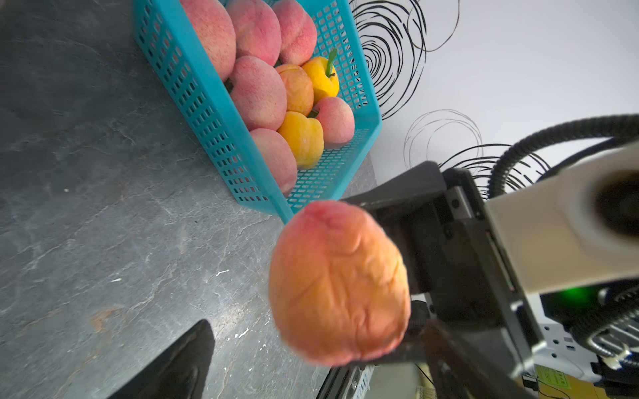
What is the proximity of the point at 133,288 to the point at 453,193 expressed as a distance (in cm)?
25.3

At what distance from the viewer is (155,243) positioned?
0.203 m

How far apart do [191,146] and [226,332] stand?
19.3cm

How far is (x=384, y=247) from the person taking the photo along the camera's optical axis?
9.4cm

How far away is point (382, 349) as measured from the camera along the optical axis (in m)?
0.091

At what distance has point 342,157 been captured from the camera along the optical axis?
1.112ft

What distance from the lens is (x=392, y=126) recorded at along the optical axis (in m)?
0.661

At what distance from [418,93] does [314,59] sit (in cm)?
37.7

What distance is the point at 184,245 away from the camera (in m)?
0.222

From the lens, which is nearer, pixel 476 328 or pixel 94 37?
pixel 476 328

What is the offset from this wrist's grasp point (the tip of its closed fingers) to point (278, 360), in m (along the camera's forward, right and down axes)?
(0.203, -0.052, 0.148)

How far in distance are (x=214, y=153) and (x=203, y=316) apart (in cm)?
15.7

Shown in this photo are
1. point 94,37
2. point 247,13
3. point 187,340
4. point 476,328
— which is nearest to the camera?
point 187,340

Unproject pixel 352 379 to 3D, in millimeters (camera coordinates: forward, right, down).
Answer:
(428, 68, 319)

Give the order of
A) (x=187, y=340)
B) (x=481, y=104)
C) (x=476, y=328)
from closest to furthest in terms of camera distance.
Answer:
(x=187, y=340), (x=476, y=328), (x=481, y=104)

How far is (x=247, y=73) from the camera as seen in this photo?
0.758 feet

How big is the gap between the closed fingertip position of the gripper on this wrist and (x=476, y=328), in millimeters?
76

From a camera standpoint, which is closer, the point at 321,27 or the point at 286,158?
the point at 286,158

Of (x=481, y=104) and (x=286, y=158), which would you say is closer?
(x=286, y=158)

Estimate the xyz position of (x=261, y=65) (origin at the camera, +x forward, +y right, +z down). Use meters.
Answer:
(0.237, -0.059, -0.136)

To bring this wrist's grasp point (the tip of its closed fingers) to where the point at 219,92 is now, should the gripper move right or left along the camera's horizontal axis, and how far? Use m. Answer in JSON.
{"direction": "left", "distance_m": 0.068}

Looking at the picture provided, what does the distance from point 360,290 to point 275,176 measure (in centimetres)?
16.7

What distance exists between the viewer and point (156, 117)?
0.217m

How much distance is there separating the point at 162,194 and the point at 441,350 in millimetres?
239

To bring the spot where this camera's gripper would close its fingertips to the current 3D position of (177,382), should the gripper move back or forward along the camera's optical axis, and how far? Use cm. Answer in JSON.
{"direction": "back", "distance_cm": 2.4}

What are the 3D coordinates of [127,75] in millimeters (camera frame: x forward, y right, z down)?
(202, -171, -107)

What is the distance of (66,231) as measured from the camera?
0.525 feet
